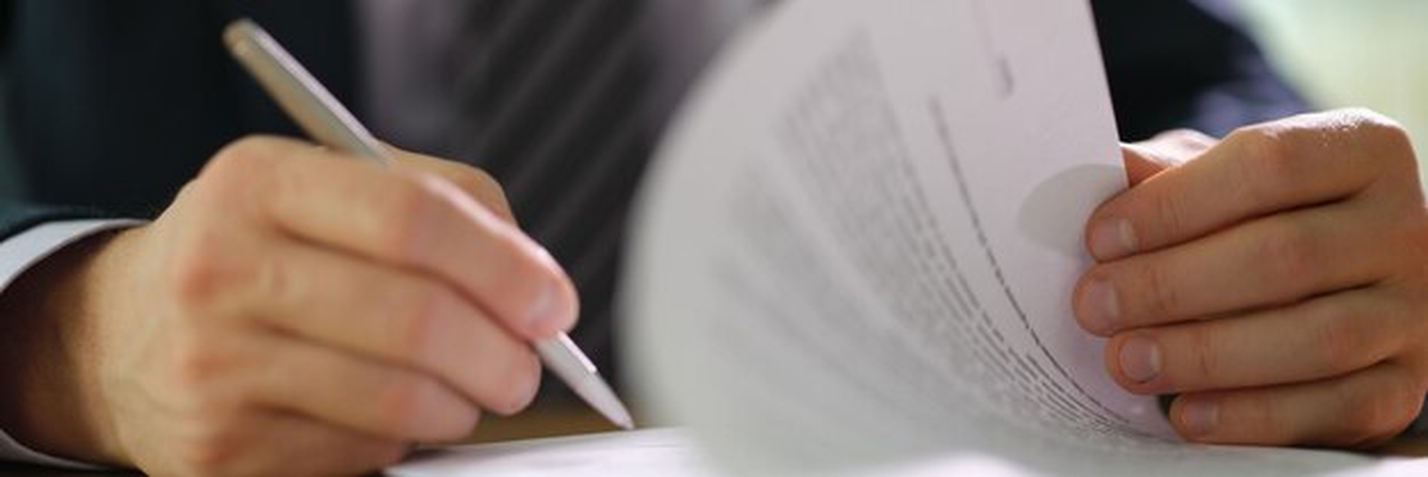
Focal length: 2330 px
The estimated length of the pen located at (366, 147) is 13.0 cm.
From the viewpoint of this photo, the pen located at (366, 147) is 54.2 cm away.
